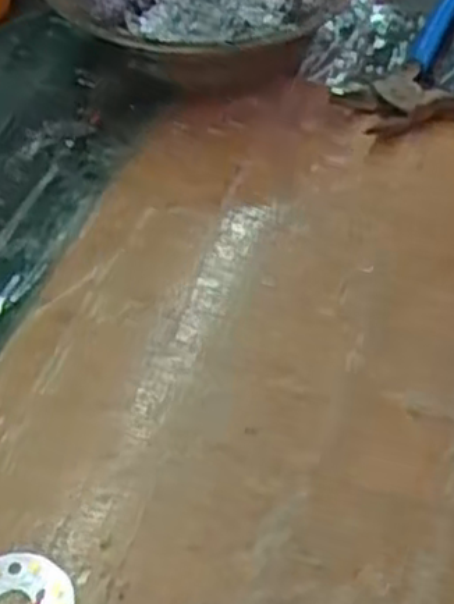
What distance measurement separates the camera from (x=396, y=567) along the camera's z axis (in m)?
0.262

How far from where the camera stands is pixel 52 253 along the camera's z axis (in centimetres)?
34.7

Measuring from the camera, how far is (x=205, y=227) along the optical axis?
0.350 metres

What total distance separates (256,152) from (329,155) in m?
0.028

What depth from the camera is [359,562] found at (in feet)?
0.863

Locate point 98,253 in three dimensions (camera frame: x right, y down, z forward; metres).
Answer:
(-0.045, -0.017, 0.344)

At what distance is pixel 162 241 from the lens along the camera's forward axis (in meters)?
0.347

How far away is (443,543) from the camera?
26.6cm

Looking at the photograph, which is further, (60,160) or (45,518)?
(60,160)

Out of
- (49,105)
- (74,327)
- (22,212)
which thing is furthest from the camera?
(49,105)

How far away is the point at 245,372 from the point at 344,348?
0.034 metres

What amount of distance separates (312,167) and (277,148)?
19mm

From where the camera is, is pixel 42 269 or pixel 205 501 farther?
pixel 42 269

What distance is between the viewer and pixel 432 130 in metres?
0.385

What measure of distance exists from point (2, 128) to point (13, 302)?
9.4 cm

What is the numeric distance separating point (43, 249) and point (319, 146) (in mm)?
115

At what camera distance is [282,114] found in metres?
0.398

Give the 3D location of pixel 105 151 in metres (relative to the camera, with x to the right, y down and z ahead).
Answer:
(-0.048, -0.060, 0.385)

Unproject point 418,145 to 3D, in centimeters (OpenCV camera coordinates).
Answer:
(7.7, -6.3, 38.0)

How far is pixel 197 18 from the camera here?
42.4 centimetres

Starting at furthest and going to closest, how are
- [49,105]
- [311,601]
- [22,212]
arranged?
[49,105], [22,212], [311,601]

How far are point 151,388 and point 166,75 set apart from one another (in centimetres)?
14.0

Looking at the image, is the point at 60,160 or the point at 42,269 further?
the point at 60,160
